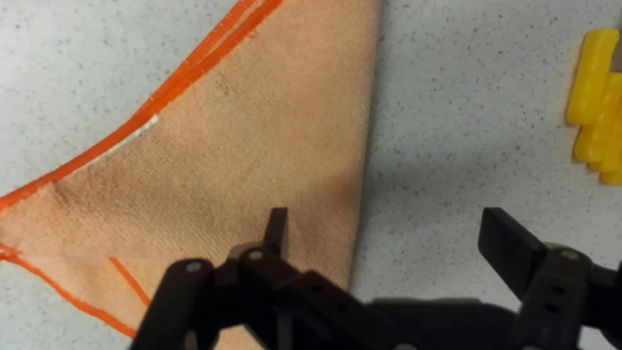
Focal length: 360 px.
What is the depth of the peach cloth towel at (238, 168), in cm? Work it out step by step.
Real span ≈ 16.6 cm
Endpoints: (58, 168), (363, 168)
Apparent span = 363 - 58 = 305 px
Distance from the camera = focal length * real span / apparent span = 360 * 16.6 / 305 = 19.6 cm
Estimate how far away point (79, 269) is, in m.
0.207
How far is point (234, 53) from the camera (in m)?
0.179
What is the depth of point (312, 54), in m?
0.184
